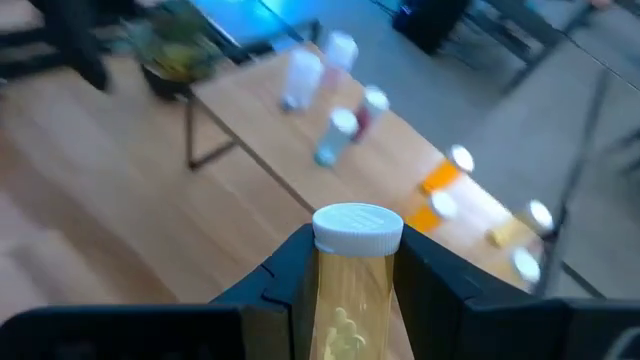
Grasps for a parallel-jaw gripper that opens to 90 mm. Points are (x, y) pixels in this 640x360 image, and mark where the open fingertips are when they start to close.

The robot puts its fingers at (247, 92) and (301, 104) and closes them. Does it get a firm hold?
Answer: No

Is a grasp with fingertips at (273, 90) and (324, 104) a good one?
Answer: No

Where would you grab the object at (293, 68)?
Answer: [[275, 76], [324, 89]]

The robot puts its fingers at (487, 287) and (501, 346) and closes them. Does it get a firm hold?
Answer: No

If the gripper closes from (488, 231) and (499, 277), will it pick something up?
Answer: No

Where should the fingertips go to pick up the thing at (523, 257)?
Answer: [[487, 250], [514, 303]]

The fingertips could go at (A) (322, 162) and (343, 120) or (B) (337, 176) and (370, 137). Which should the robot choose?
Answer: A

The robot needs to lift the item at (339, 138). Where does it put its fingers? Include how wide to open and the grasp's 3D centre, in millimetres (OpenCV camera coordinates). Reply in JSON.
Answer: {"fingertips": [[313, 128], [354, 151]], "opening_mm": 46, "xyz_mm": [7, -40, 320]}

